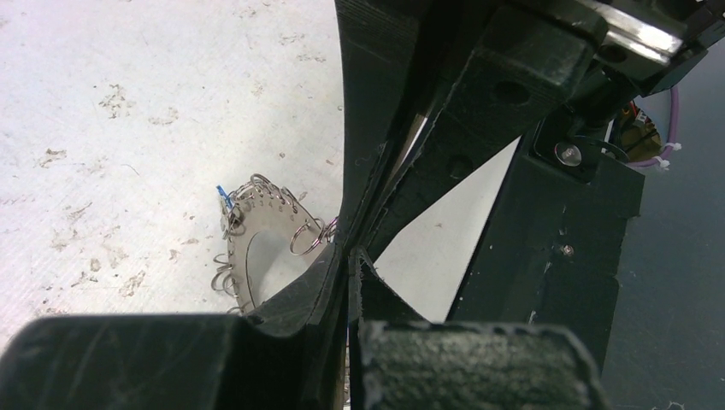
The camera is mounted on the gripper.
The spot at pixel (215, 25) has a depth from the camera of 0.384 m.
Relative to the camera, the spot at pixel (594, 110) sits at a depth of 0.387 m.
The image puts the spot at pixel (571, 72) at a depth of 0.073 m.
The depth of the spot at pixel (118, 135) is 0.321 m.
